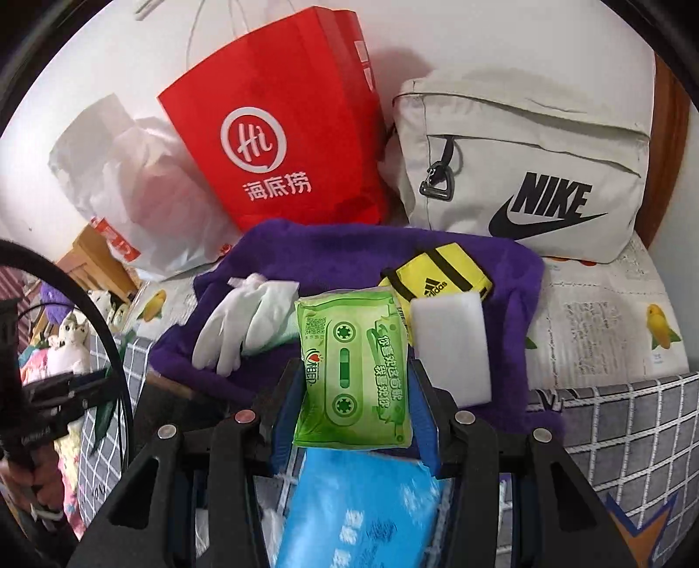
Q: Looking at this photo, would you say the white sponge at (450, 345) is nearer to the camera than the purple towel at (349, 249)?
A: yes
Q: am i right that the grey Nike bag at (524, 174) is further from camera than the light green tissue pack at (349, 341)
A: yes
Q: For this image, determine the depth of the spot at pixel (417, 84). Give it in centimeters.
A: 19.3 cm
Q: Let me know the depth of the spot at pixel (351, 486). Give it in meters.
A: 0.126 m
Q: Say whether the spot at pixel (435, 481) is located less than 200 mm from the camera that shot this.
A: yes
